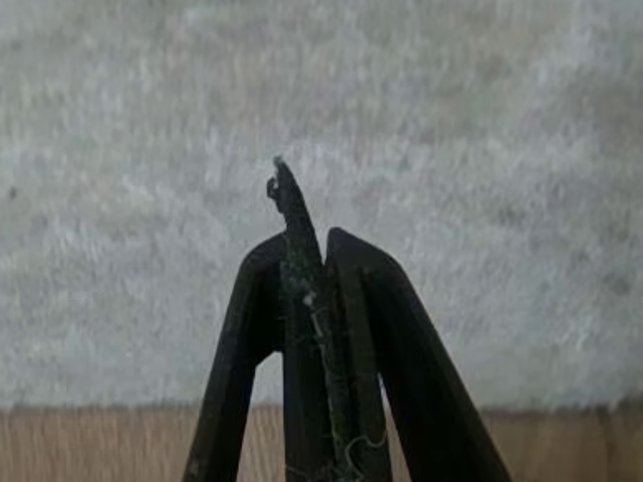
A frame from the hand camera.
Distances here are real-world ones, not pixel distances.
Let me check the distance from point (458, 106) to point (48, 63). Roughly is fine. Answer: 19 cm
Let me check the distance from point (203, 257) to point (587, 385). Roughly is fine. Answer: 20 cm
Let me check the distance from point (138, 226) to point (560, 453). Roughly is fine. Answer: 25 cm
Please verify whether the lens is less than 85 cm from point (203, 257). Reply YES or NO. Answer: YES
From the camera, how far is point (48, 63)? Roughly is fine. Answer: 49 cm
